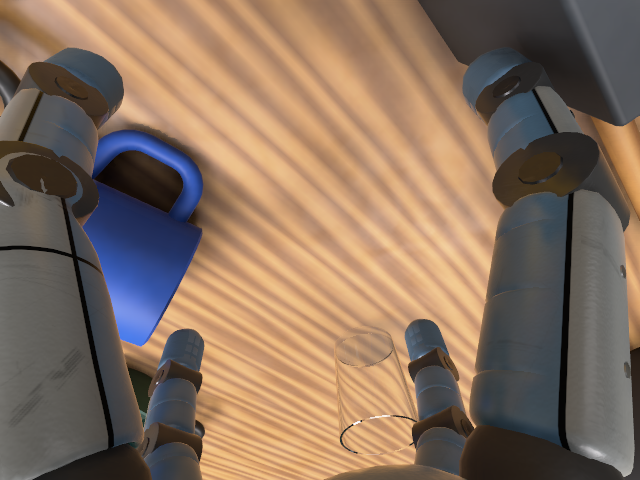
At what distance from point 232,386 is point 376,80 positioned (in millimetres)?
302

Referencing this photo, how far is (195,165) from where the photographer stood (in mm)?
194

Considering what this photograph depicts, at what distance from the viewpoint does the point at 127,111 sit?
0.182 m

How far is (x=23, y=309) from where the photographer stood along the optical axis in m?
0.044

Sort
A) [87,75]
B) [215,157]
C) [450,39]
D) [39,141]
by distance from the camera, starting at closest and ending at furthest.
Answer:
1. [39,141]
2. [87,75]
3. [450,39]
4. [215,157]

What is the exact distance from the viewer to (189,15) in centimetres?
15.9

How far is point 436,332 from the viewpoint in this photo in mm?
166

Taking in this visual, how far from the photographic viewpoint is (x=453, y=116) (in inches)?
7.62

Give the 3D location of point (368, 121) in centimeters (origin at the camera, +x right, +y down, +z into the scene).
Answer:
(2.7, -6.7, 19.2)

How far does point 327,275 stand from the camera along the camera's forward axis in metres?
0.259

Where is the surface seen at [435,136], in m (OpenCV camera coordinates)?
(0.068, -0.061, 0.200)

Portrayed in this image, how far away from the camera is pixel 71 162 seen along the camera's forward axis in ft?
0.211

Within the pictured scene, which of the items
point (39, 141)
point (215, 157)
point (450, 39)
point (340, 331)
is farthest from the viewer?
point (340, 331)

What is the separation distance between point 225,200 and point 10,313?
178mm

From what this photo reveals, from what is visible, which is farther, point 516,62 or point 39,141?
point 516,62

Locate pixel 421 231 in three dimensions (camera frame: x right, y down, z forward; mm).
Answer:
(72, -6, 240)

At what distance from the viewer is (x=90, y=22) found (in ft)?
0.519

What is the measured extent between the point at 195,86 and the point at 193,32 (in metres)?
0.024

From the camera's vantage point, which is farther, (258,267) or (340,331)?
(340,331)

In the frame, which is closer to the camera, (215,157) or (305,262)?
(215,157)

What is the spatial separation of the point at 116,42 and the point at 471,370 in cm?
38.5

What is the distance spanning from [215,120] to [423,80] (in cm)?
11.5

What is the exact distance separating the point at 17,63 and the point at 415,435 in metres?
0.246
